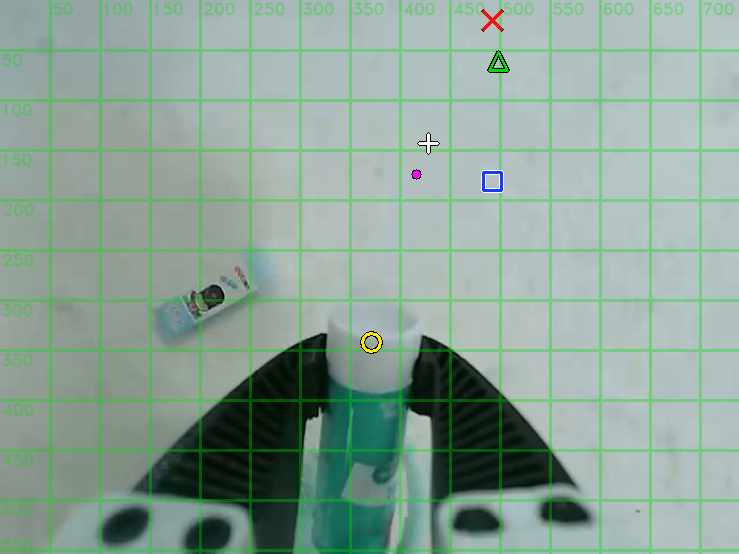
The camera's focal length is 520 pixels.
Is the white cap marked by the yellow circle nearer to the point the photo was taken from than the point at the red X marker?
Yes
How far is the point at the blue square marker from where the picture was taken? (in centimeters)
24.9
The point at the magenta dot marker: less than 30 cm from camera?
Yes
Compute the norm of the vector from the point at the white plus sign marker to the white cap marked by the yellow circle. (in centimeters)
15.9
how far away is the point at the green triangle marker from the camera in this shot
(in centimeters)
24.2
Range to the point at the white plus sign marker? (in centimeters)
25.0
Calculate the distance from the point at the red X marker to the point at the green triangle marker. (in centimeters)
1.9
